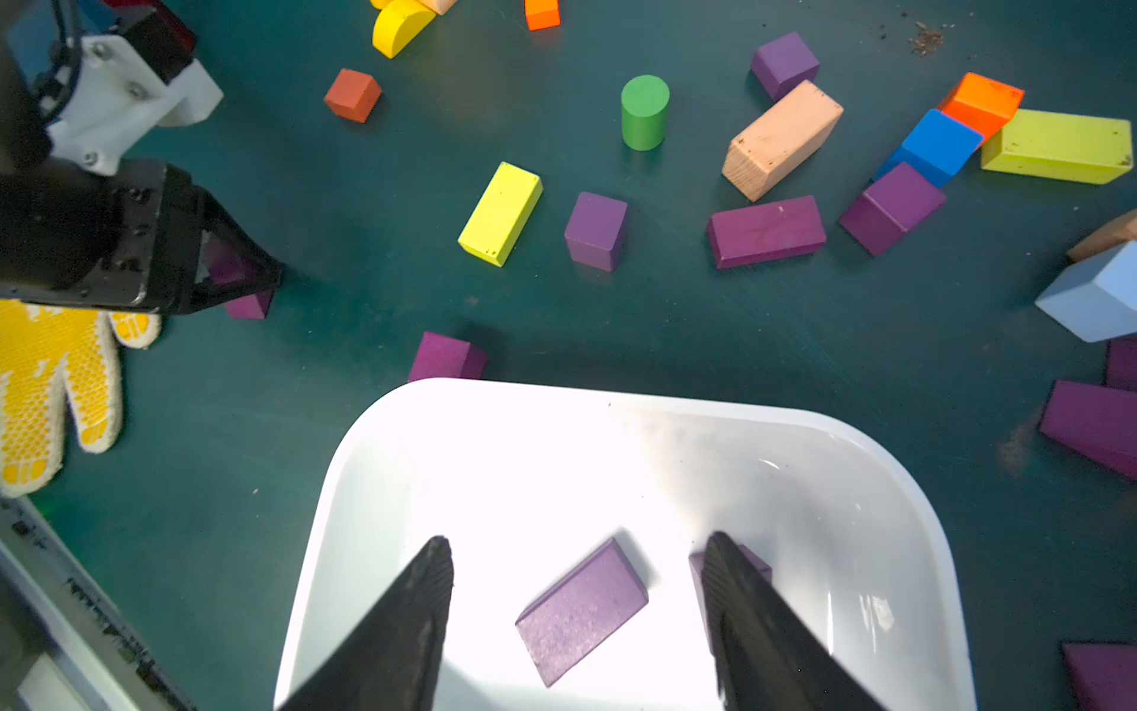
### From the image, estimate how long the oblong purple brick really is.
64 millimeters

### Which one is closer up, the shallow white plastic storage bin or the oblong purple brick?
the shallow white plastic storage bin

